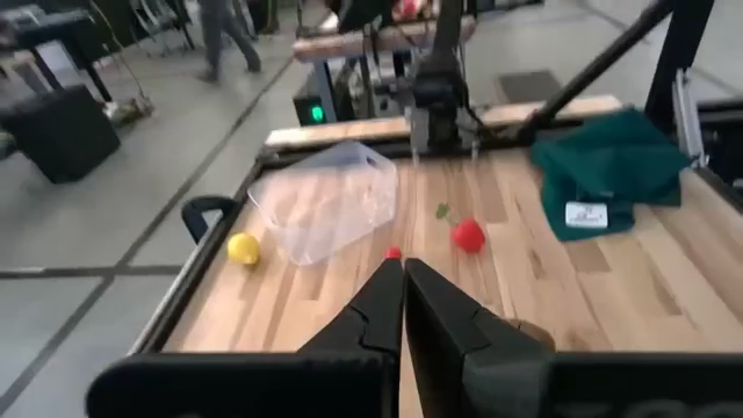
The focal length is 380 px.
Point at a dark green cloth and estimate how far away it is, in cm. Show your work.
Pixel: (612, 164)
Edges: (542, 201), (677, 148)
Apparent size = sqrt((677 - 542)^2 + (201 - 148)^2) = 145 px
Physical size ≈ 19.8 cm
Depth = focal length * physical size / apparent size = 380 * 19.8 / 145 = 51.9 cm
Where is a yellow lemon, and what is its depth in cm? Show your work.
Pixel: (244, 247)
Edges: (228, 249), (259, 249)
Apparent size = 259 - 228 = 31 px
Physical size ≈ 4.4 cm
Depth = focal length * physical size / apparent size = 380 * 4.4 / 31 = 53.9 cm
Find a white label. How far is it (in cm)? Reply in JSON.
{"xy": [586, 215], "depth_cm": 52.1}
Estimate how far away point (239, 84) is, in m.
4.247
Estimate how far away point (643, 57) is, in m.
2.701
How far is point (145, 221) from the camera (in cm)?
234.5
